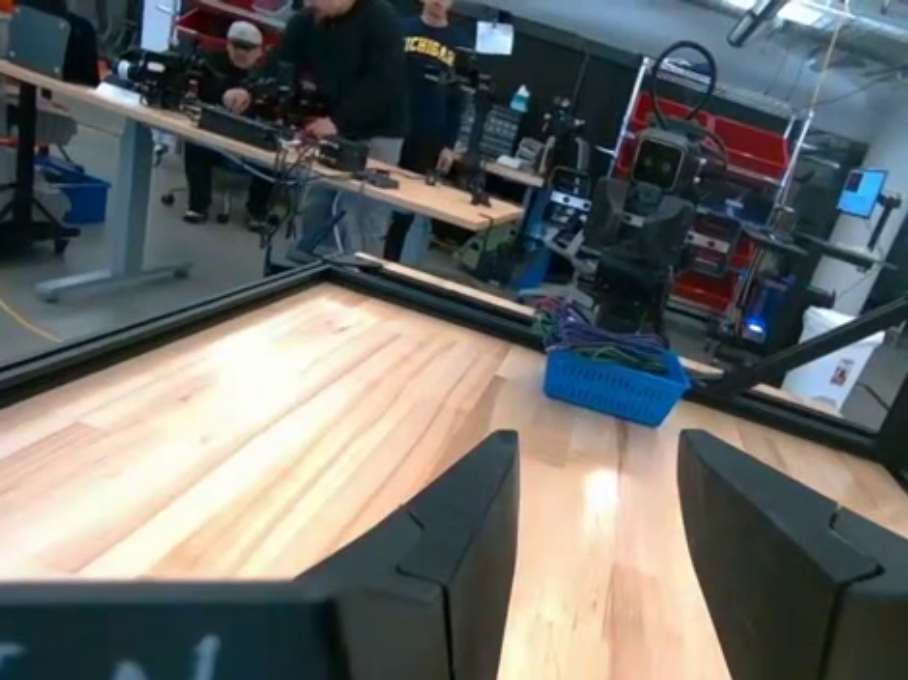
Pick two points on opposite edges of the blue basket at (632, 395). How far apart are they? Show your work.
Actual size ≈ 14.0 cm
Edges: (543, 387), (684, 390)
Size in pixels = √((684 − 543)² + (390 − 387)²) = 141 px
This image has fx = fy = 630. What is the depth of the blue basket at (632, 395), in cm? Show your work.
Depth = focal length × actual size ÷ size in pixels = 630 × 14.0 ÷ 141 = 62.6 cm
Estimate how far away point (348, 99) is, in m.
2.278
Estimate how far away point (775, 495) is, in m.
0.079
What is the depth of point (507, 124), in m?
4.457
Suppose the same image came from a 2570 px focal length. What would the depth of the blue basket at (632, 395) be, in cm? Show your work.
Depth = focal length × actual size ÷ size in pixels = 2570 × 14.0 ÷ 141 = 255.2 cm
